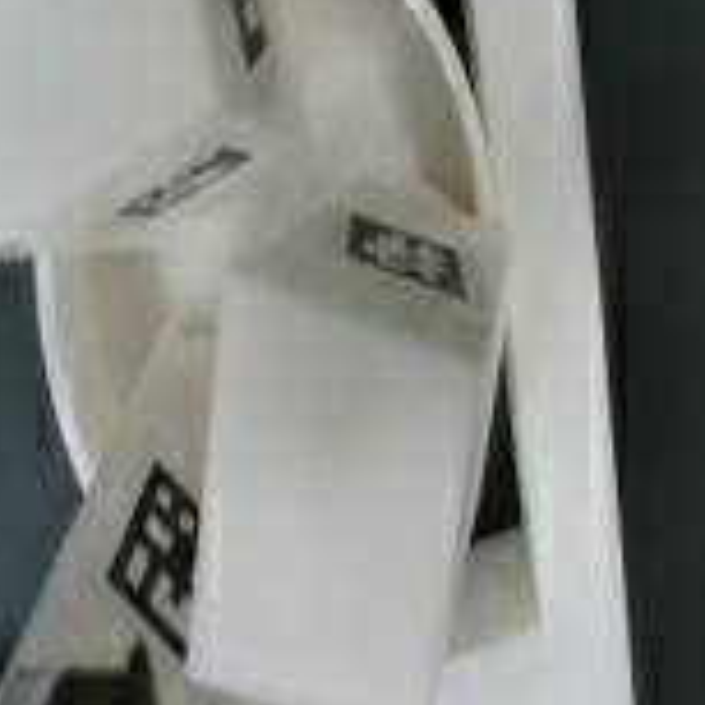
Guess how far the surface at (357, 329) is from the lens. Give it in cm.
9.9
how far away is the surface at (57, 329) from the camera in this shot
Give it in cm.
17.0
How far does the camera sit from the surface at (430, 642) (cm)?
10.7
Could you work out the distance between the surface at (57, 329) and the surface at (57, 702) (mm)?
103
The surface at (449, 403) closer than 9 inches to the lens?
yes
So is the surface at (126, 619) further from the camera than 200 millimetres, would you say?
no
